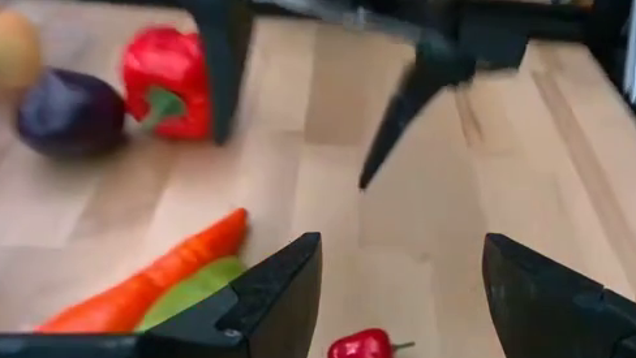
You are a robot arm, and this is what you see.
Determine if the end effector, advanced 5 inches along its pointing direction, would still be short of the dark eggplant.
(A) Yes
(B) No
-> (A) Yes
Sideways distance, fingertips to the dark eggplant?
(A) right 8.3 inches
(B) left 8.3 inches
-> (B) left 8.3 inches
